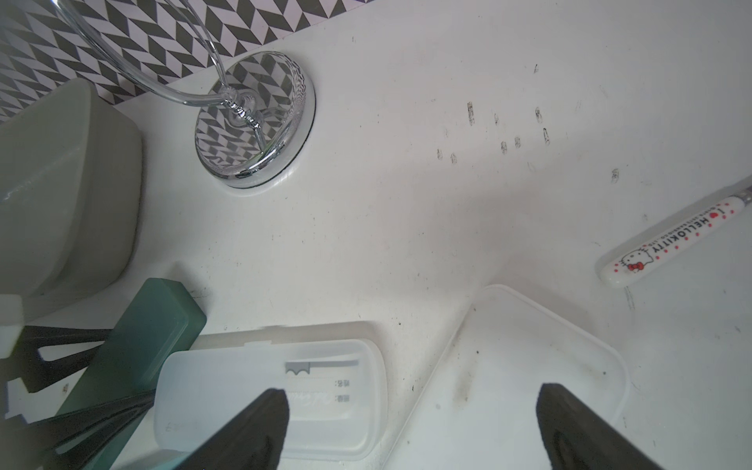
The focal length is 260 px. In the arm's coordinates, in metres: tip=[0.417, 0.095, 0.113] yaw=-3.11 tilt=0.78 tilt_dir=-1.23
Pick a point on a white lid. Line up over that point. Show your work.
White lid: at (521, 367)
Spot straight below the gripper: (436, 356)
Gap right in the image ≈ 0.052 m
Gap up in the image ≈ -0.001 m
Image right, in the arm's axes = (cos(yaw), sin(yaw)) = (cos(-3.11), sin(-3.11)) = (-1.000, -0.032)
Image up, in the arm's axes = (-sin(yaw), cos(yaw)) = (0.032, -1.000)
Move = gap right * image right + gap up * image up = 0.052 * (-1.000, -0.032) + (-0.001) * (0.032, -1.000) = (-0.052, -0.001) m
Target = tip + move = (0.417, 0.095) + (-0.052, -0.001) = (0.365, 0.094) m
Distance to move = sqrt((-0.052)^2 + (-0.001)^2) = 0.052 m
Lined up to begin with (within 0.02 m)? 0.052 >= 0.02, so no
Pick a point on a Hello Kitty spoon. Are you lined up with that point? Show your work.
Hello Kitty spoon: at (667, 240)
Spot straight below the gripper: (436, 356)
Gap right in the image ≈ 0.147 m
Gap up in the image ≈ 0.068 m
Image right, in the arm's axes = (cos(yaw), sin(yaw)) = (cos(-3.11), sin(-3.11)) = (-1.000, -0.032)
Image up, in the arm's axes = (-sin(yaw), cos(yaw)) = (0.032, -1.000)
Move = gap right * image right + gap up * image up = 0.147 * (-1.000, -0.032) + 0.068 * (0.032, -1.000) = (-0.145, -0.073) m
Target = tip + move = (0.417, 0.095) + (-0.145, -0.073) = (0.272, 0.022) m
Distance to move = sqrt((-0.145)^2 + (-0.073)^2) = 0.162 m
Lined up (within 0.02 m)? 0.162 >= 0.02, so no
